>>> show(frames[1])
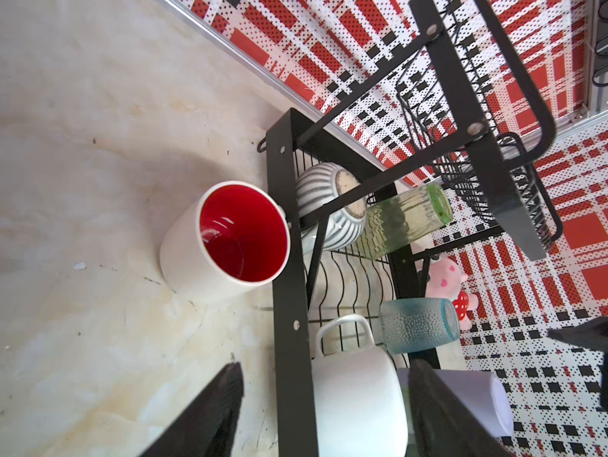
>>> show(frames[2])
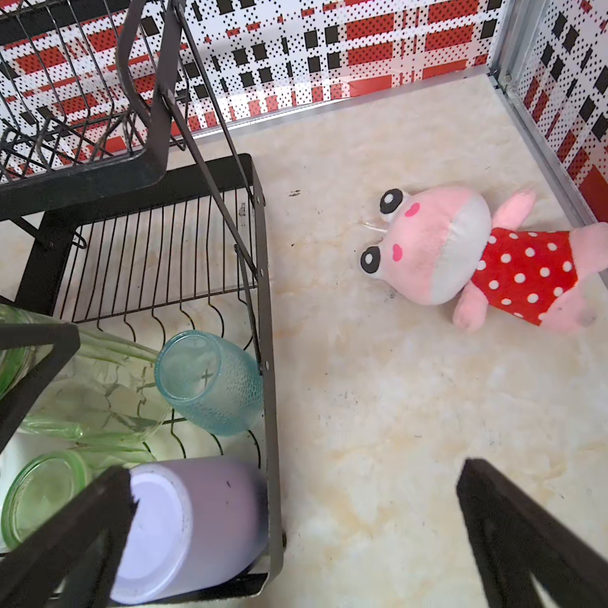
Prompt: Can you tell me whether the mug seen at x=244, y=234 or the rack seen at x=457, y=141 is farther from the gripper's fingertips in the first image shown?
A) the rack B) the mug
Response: B) the mug

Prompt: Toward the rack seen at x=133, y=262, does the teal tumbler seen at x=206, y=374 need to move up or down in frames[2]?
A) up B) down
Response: A) up

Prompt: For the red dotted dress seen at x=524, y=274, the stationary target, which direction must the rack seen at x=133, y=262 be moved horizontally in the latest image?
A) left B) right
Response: B) right

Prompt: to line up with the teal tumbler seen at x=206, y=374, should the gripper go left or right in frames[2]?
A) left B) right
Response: A) left

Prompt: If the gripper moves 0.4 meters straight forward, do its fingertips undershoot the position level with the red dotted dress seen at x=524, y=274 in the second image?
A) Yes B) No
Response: B) No

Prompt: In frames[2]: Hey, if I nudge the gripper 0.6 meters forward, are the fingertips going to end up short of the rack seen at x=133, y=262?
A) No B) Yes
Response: A) No

